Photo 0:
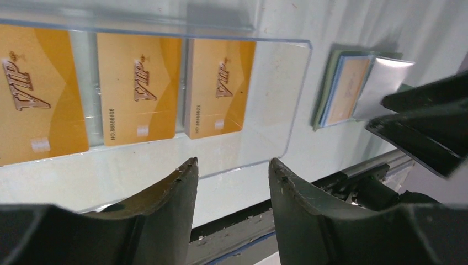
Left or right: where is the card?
left
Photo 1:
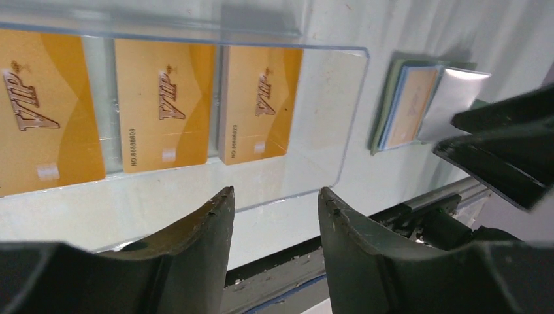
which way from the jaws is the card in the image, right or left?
left
